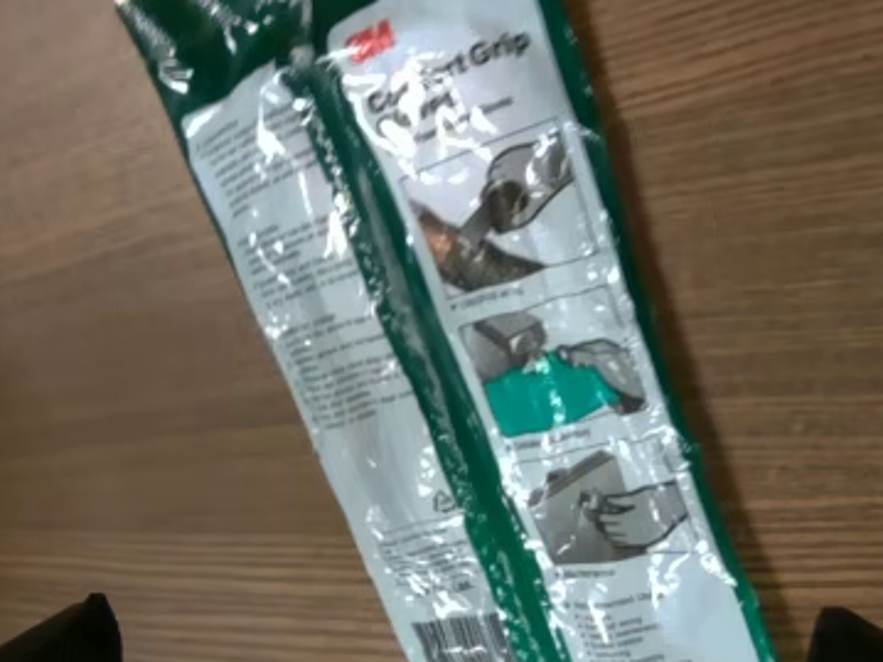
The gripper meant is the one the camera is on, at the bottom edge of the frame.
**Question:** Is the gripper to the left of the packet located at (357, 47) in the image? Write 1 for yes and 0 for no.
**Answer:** 0

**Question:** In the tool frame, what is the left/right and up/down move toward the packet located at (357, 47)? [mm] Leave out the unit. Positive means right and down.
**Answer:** [-31, -56]

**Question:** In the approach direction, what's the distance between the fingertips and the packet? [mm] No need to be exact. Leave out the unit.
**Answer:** 172

